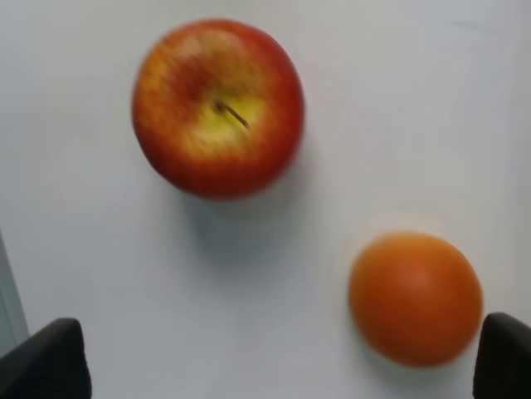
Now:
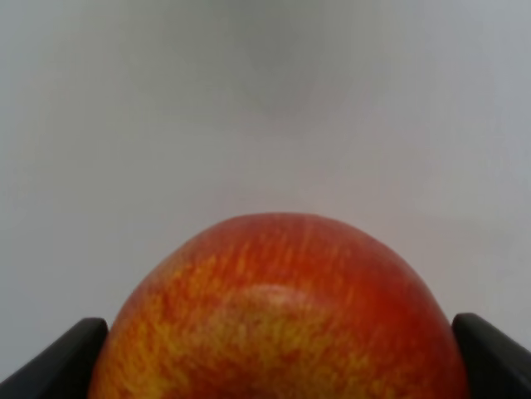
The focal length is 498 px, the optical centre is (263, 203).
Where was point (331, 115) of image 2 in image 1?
out of view
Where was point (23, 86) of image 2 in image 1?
out of view
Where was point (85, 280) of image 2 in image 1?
[105, 95]
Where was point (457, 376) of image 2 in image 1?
on the gripper
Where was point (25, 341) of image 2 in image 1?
[67, 134]
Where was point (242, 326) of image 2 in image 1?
[191, 40]
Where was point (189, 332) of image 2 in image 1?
[169, 43]
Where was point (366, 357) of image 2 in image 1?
[242, 53]
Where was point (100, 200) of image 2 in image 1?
[116, 47]
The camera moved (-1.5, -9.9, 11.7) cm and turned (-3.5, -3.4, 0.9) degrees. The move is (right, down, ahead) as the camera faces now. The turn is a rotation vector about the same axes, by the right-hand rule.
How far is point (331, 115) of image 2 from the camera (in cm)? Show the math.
Same point in image 1: out of view, so can't triangulate
Estimated depth: about 14.1 cm
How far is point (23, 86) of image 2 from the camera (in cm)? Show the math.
Same point in image 1: out of view, so can't triangulate
Estimated depth: about 14.9 cm
